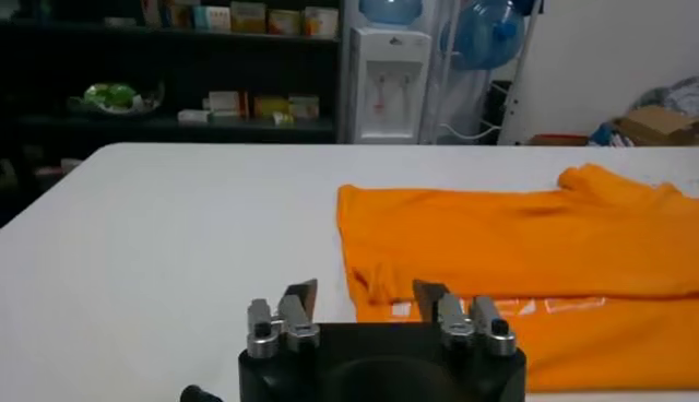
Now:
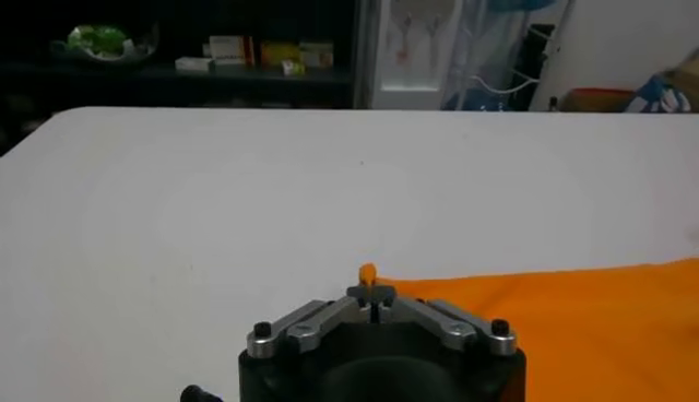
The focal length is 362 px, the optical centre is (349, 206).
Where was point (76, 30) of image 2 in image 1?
[92, 87]
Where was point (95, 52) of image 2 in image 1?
[107, 106]
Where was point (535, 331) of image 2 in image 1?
[429, 271]
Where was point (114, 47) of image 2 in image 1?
[123, 102]
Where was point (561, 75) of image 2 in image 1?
[522, 124]
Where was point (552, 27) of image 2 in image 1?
[509, 83]
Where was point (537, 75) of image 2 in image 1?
[500, 123]
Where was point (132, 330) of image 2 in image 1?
[168, 271]
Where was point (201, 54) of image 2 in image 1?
[201, 107]
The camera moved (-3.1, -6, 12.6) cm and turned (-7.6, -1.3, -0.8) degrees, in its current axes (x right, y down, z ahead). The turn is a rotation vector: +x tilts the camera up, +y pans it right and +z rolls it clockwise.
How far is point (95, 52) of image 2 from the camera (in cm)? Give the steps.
In image 1: (107, 106)
Lens distortion: small
Without the rotation = (107, 106) rotated by (7.6, 1.3, 0.8) degrees = (109, 51)
Parallax in x = 109 - 95 = 14 px
Pixels from centre = 109 - 349 = -240 px
Depth = (focal length · move right - pixels from centre · move ahead) / parallax = (362 · (-3.1) - (-240) · 12.6) / 14 = (-1122.2 - (-3024)) / 14 = 1901.8 / 14 = 135.8 cm
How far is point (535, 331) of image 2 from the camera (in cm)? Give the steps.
In image 1: (429, 271)
Lens distortion: small
Without the rotation = (429, 271) rotated by (7.6, 1.3, 0.8) degrees = (436, 224)
Parallax in y = 224 - 331 = -107 px
Pixels from centre = 224 - 206 = 18 px
Depth = (focal length · move down - pixels from centre · move ahead) / parallax = (362 · (-6) - 18 · 12.6) / (-107) = (-2172 - 226.8) / (-107) = -2398.8 / (-107) = 22.4 cm
